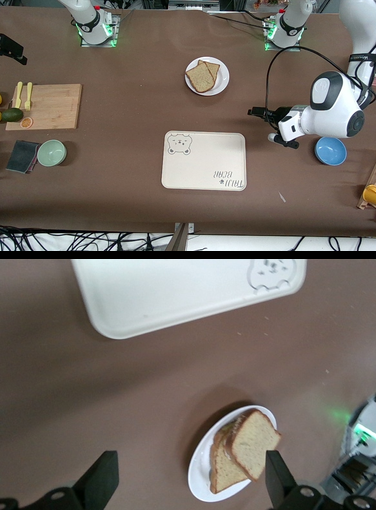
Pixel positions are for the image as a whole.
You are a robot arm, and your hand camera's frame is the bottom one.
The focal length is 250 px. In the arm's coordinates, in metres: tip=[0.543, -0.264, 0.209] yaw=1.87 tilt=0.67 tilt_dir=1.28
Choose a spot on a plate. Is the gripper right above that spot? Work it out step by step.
Plate: at (201, 477)
Going straight down, the gripper lands at: (110, 352)
Gap right in the image ≈ 0.119 m
Gap up in the image ≈ -0.290 m
Image right, in the arm's axes = (cos(yaw), sin(yaw)) = (cos(1.87), sin(1.87)) = (-0.295, 0.956)
Image up, in the arm's axes = (-sin(yaw), cos(yaw)) = (-0.956, -0.295)
Move = gap right · image right + gap up · image up = 0.119 · (-0.295, 0.956) + (-0.290) · (-0.956, -0.295) = (0.242, 0.199) m
Goal = tip + move = (0.543, -0.264) + (0.242, 0.199) = (0.785, -0.065) m
Length of the move = √(0.242² + 0.199²) = 0.313 m
Lined up (within 0.02 m)? 0.313 ≥ 0.02, so no
